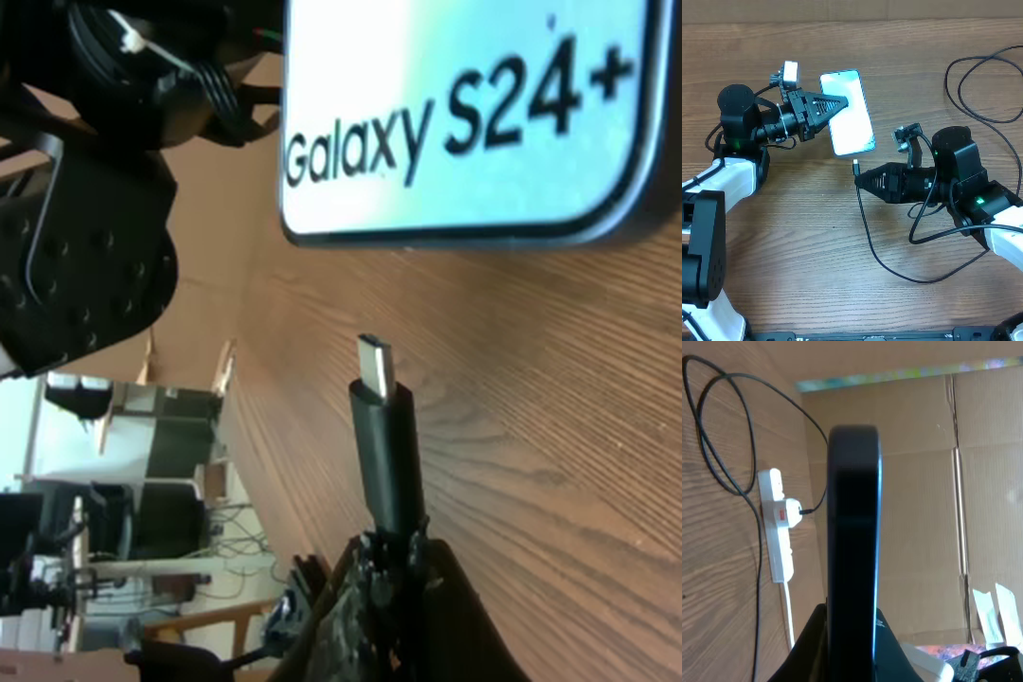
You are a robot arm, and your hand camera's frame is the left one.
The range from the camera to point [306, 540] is 58.1 centimetres.
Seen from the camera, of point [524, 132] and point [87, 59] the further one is point [87, 59].
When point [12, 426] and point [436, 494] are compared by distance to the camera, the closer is point [436, 494].
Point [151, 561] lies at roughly 370.6 centimetres from the camera.
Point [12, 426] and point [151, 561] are 159.9 centimetres apart.
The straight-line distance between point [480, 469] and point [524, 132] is 31.8 centimetres.
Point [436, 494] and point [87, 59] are 30.2 centimetres apart.
